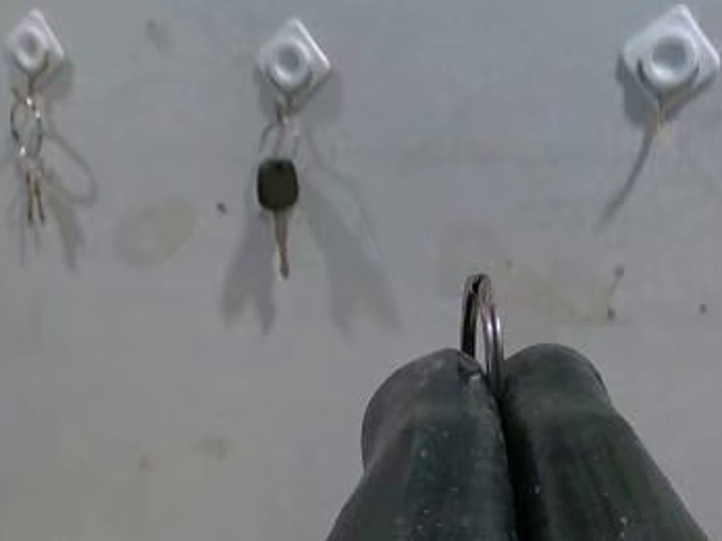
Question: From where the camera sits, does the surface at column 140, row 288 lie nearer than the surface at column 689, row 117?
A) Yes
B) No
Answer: B

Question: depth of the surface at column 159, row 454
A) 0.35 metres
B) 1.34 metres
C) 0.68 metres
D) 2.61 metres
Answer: C

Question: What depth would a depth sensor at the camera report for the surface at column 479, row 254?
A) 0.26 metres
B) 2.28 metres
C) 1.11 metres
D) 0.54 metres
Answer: D

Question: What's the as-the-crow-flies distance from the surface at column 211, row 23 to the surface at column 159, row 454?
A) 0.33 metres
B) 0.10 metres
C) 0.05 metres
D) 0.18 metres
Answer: A

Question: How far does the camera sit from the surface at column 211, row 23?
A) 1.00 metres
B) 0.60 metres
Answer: B

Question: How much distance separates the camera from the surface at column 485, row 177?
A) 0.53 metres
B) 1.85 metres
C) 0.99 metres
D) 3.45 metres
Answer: A

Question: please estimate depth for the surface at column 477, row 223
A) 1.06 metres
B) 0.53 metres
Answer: B

